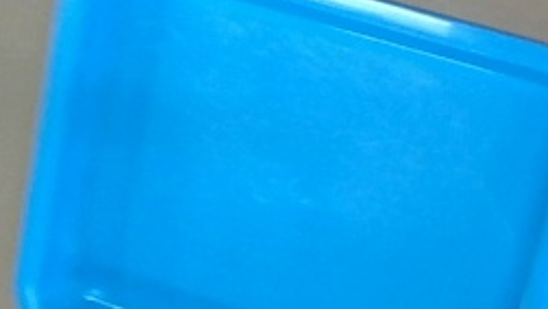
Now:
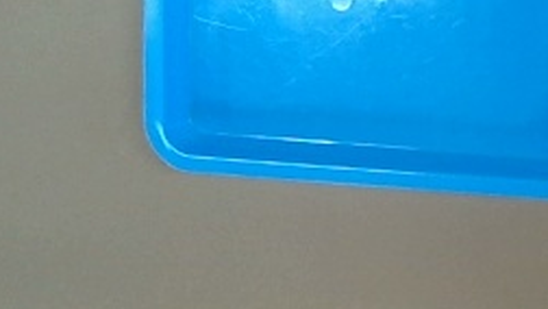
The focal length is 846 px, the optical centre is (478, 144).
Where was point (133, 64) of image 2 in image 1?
[21, 202]
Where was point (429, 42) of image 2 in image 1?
[356, 260]
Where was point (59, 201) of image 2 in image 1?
out of view
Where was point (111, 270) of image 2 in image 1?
out of view
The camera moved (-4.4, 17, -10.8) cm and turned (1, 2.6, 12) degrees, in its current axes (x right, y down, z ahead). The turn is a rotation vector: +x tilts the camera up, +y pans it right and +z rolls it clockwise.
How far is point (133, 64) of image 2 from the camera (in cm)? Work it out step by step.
Match in image 1: (21, 202)
Lens distortion: small
With the camera's turn undone = (21, 202) rotated by (-1, -2.6, -12) degrees = (-6, 319)
Parallax in y = 319 - 64 = 255 px
Pixels from centre = 319 - 144 = 175 px
Depth = (focal length * move down - pixels from centre * move ahead) / parallax = (846 * 17 - 175 * (-10.8)) / 255 = (14382 - (-1890)) / 255 = 16272 / 255 = 63.8 cm
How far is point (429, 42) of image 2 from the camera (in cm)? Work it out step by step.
Match in image 1: (356, 260)
Lens distortion: small
With the camera's turn undone = (356, 260) rotated by (-1, -2.6, -12) degrees = (345, 303)
Parallax in y = 303 - 42 = 261 px
Pixels from centre = 303 - 144 = 159 px
Depth = (focal length * move down - pixels from centre * move ahead) / parallax = (846 * 17 - 159 * (-10.8)) / 261 = (14382 - (-1717.2)) / 261 = 16099.2 / 261 = 61.7 cm
